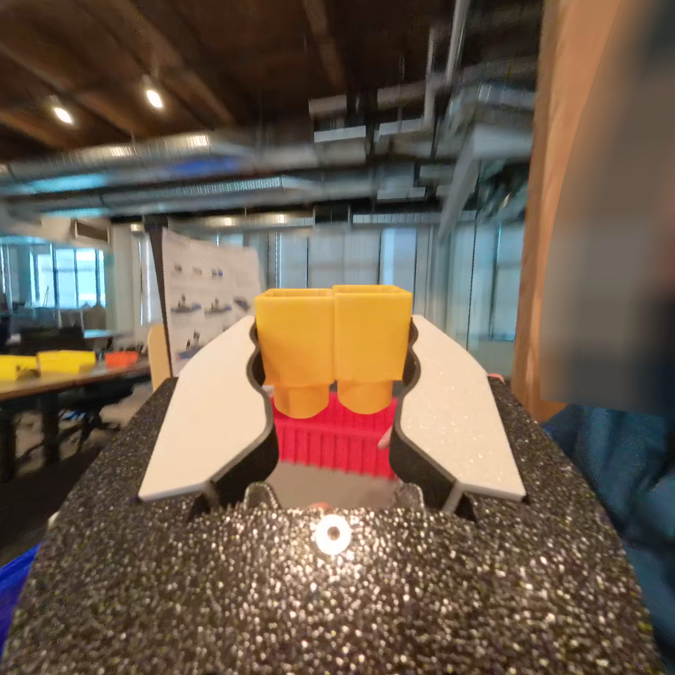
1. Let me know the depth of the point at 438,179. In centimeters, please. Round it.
353 centimeters
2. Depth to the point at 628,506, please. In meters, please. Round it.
0.34 meters
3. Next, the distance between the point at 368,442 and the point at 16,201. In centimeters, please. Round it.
751 centimeters
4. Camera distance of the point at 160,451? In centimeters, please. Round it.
7 centimeters
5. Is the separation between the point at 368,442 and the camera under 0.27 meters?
Nope
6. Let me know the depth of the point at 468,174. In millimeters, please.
2607 millimeters
